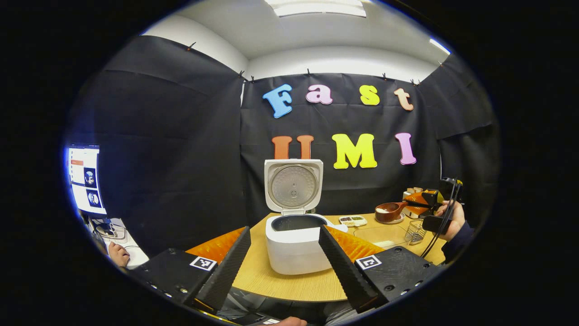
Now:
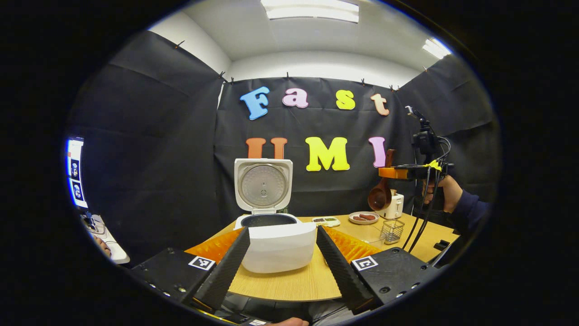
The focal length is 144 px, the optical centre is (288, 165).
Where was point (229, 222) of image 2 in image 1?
[255, 222]
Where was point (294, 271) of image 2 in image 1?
[320, 272]
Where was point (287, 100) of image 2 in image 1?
[311, 97]
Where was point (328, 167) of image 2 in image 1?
[355, 165]
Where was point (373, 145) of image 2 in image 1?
[399, 141]
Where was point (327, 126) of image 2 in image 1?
[353, 122]
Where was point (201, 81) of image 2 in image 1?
[221, 81]
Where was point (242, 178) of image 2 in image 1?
[272, 179]
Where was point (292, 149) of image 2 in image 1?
[319, 146]
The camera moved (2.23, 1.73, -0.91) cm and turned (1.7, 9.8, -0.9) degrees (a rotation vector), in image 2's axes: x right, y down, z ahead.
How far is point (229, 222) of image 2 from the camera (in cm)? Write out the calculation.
Same point in image 1: (255, 222)
Lens distortion: too large to triangulate
Depth by eye: about 96.1 cm
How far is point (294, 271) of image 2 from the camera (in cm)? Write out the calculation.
Same point in image 1: (320, 272)
Lens distortion: too large to triangulate
Depth by eye: about 31.3 cm
